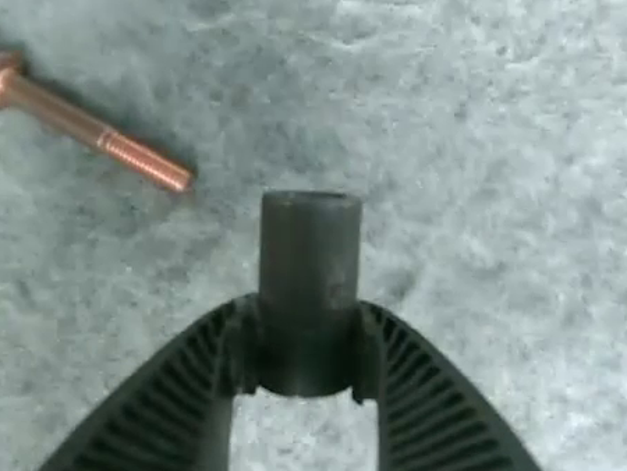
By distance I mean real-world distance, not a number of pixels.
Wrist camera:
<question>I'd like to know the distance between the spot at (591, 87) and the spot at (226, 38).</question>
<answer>11.6 cm</answer>
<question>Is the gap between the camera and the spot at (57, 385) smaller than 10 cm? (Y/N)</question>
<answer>N</answer>
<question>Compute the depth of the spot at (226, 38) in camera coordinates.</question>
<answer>19.9 cm</answer>
